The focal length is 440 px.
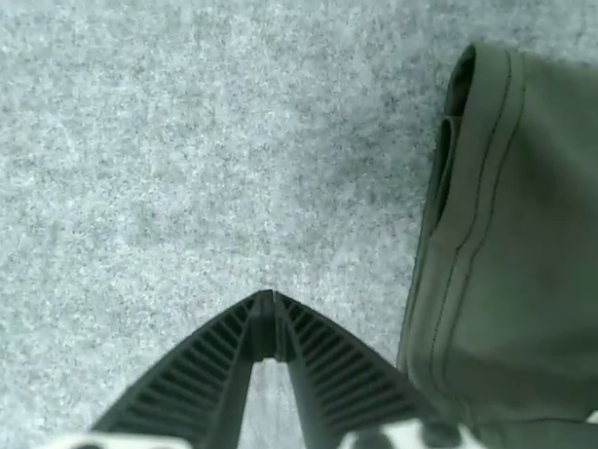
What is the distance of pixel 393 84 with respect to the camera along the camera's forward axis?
177 mm

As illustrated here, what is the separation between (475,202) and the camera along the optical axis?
0.175 metres

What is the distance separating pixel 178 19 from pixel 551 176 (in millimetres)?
160

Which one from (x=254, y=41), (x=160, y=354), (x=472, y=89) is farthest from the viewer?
(x=160, y=354)

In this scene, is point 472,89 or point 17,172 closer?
point 472,89

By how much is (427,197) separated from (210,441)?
134mm

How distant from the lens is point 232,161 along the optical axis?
185mm

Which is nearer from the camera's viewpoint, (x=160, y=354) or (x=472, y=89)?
(x=472, y=89)

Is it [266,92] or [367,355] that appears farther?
[266,92]

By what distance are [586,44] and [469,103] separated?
60 mm

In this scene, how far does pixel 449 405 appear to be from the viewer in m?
0.192

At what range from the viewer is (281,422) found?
0.659 ft

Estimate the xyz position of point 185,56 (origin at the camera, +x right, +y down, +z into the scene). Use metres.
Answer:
(-0.046, -0.068, 0.180)

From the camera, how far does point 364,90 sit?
17.8 cm

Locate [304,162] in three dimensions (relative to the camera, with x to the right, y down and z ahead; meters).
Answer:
(0.002, -0.026, 0.182)

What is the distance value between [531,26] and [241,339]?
0.160m

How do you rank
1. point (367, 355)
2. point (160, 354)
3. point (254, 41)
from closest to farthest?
point (367, 355) < point (254, 41) < point (160, 354)

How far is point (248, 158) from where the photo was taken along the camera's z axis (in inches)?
7.25

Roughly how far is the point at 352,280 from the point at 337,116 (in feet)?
0.228

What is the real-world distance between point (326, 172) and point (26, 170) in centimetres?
13.0

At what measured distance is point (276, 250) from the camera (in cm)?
18.8

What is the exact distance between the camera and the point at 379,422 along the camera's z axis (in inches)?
3.20

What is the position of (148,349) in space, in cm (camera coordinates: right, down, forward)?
(-6.8, 5.7, 20.0)
